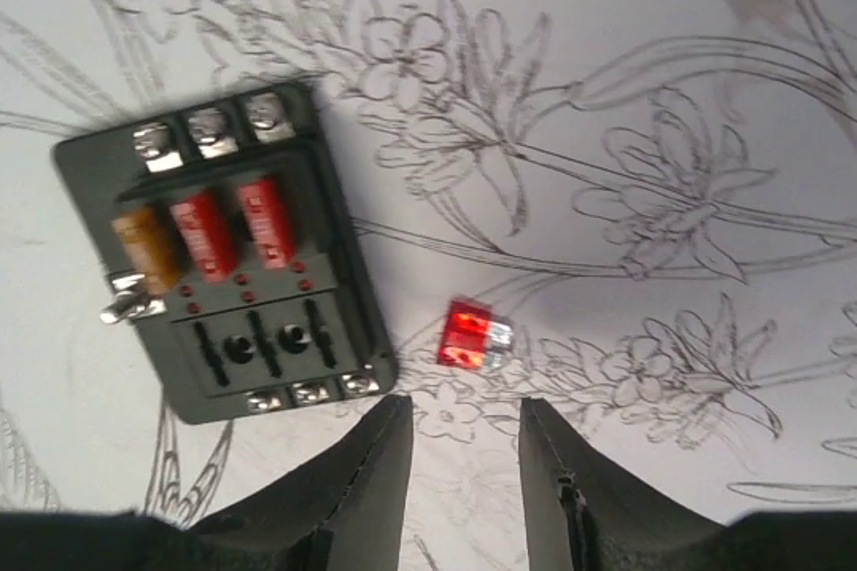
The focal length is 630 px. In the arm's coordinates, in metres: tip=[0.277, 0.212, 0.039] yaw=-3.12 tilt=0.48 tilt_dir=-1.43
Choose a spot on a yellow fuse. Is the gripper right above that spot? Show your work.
Yellow fuse: at (148, 245)
Where the gripper would land: (461, 357)
Offset right in the image ≈ -0.068 m
Offset up in the image ≈ 0.039 m
Image right, in the arm's axes = (cos(yaw), sin(yaw)) = (cos(-3.12), sin(-3.12)) = (-1.000, -0.022)
Image up, in the arm's axes = (-sin(yaw), cos(yaw)) = (0.022, -1.000)
Move = offset right × image right + offset up × image up = -0.068 × (-1.000, -0.022) + 0.039 × (0.022, -1.000) = (0.069, -0.038) m
Goal = tip + move = (0.277, 0.212) + (0.069, -0.038) = (0.346, 0.174) m
Length of the move = √(0.069² + (-0.038)²) = 0.079 m
Lined up (within 0.02 m)? 0.079 ≥ 0.02, so no
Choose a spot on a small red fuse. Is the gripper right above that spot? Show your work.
Small red fuse: at (477, 339)
Where the gripper would land: (461, 357)
Offset right in the image ≈ 0.004 m
Offset up in the image ≈ 0.006 m
Image right, in the arm's axes = (cos(yaw), sin(yaw)) = (cos(-3.12), sin(-3.12)) = (-1.000, -0.022)
Image up, in the arm's axes = (-sin(yaw), cos(yaw)) = (0.022, -1.000)
Move = offset right × image right + offset up × image up = 0.004 × (-1.000, -0.022) + 0.006 × (0.022, -1.000) = (-0.004, -0.006) m
Goal = tip + move = (0.277, 0.212) + (-0.004, -0.006) = (0.273, 0.206) m
Length of the move = √((-0.004)² + (-0.006)²) = 0.007 m
Lined up (within 0.02 m)? 0.007 < 0.02, so yes
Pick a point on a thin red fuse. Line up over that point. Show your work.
Thin red fuse: at (199, 217)
Where the gripper would land: (461, 357)
Offset right in the image ≈ -0.055 m
Offset up in the image ≈ 0.046 m
Image right, in the arm's axes = (cos(yaw), sin(yaw)) = (cos(-3.12), sin(-3.12)) = (-1.000, -0.022)
Image up, in the arm's axes = (-sin(yaw), cos(yaw)) = (0.022, -1.000)
Move = offset right × image right + offset up × image up = -0.055 × (-1.000, -0.022) + 0.046 × (0.022, -1.000) = (0.056, -0.045) m
Goal = tip + move = (0.277, 0.212) + (0.056, -0.045) = (0.333, 0.167) m
Length of the move = √(0.056² + (-0.045)²) = 0.072 m
Lined up already (within 0.02 m)? 0.072 ≥ 0.02, so no
